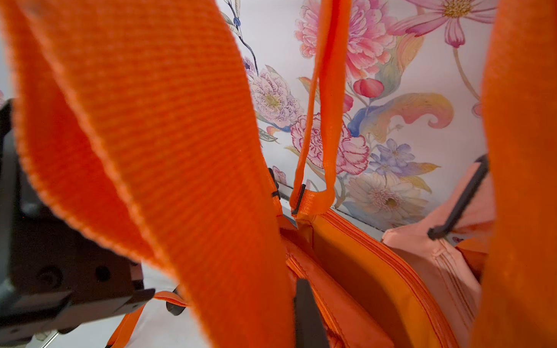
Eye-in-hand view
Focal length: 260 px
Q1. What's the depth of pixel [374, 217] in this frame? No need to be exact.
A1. 48 centimetres.

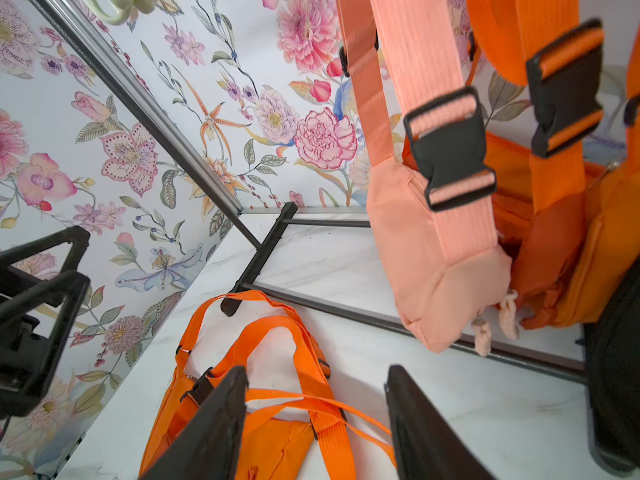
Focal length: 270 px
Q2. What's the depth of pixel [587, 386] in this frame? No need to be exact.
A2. 29 centimetres.

